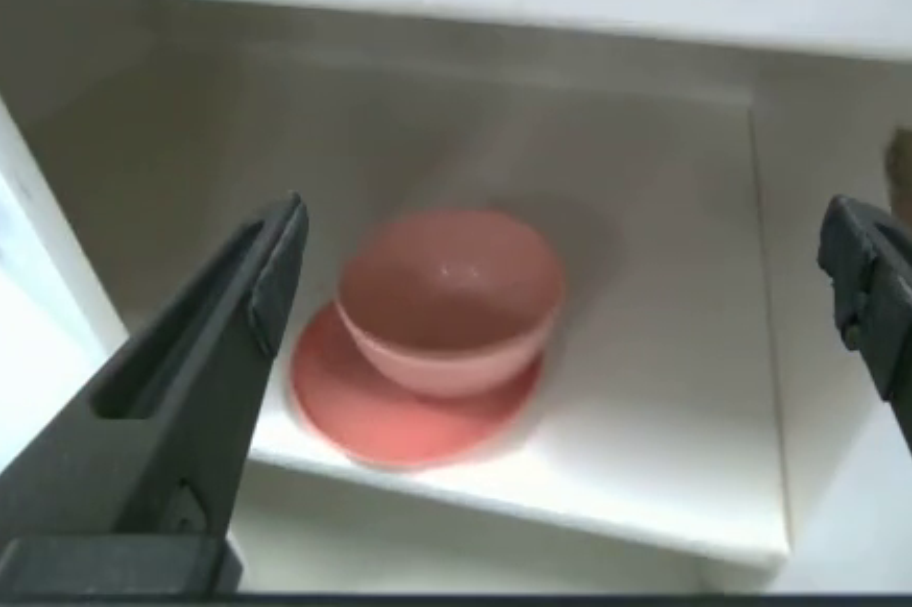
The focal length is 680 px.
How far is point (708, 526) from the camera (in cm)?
35.8
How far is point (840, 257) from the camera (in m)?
0.115
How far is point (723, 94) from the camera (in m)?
0.643
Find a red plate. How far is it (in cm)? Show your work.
Position in the image: (403, 416)
Edge pixels: (292, 368), (507, 427)
Size in pixels = sqrt((507 - 292)**2 + (427 - 368)**2) = 223 px
True size ~ 14.0 cm
Depth = focal length * true size / size in pixels = 680 * 14.0 / 223 = 42.7 cm
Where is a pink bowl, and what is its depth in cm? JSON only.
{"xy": [449, 299], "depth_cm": 46.6}
